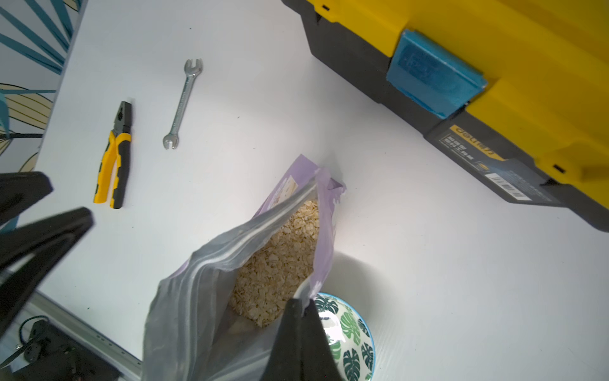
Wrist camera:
1. Verify: the point at [99, 189] has smaller depth from the camera than the point at [542, 178]. Answer yes or no.
No.
2. What's the camera depth reading for the point at [529, 309] in centimetres?
Close to 25.7 cm.
3. How far would I have to move to get from the point at [428, 19] to the point at [551, 342] in a straight line in centimetres?
That's roughly 36.3 cm.
4. The point at [428, 19] or the point at [514, 297], farther from camera?
The farther one is the point at [514, 297].
5. Would the point at [88, 204] be farther from the viewpoint than the point at [551, 342]? Answer yes or no.
Yes.
